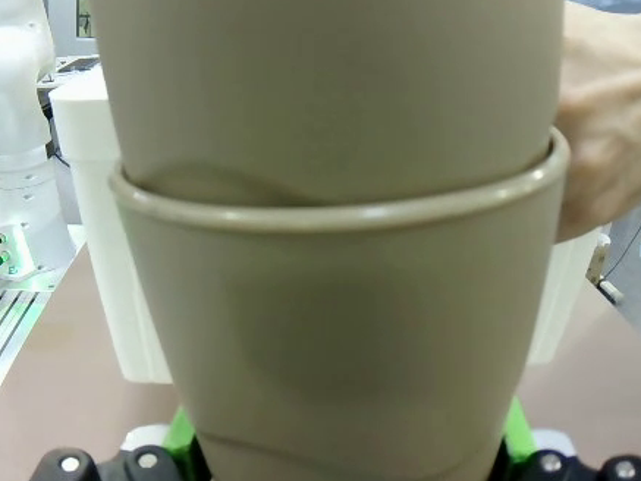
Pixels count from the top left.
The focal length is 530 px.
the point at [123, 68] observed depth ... 2.4 inches.
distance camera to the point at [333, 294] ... 2.5 inches.
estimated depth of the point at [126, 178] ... 2.9 inches.
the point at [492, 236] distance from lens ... 2.5 inches.
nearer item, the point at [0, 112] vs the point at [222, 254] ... The point at [222, 254].
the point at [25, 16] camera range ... 25.6 inches.
